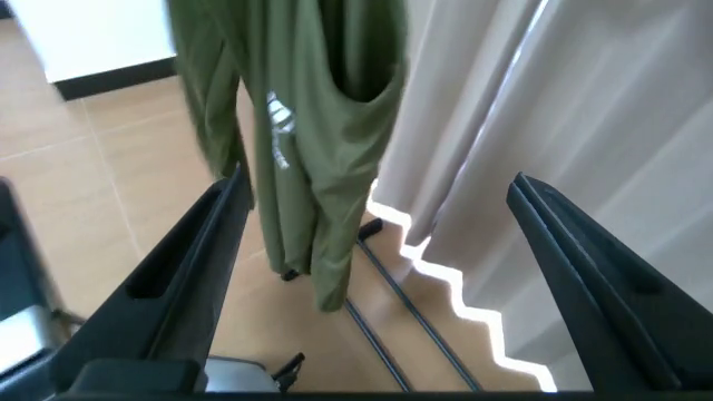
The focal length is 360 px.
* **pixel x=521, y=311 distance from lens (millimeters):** 996
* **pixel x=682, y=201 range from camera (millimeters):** 573
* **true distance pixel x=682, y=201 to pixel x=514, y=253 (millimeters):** 372
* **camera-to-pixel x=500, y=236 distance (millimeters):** 911
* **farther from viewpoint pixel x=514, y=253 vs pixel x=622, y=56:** pixel x=514, y=253
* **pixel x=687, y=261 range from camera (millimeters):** 614
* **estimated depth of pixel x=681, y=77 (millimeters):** 494
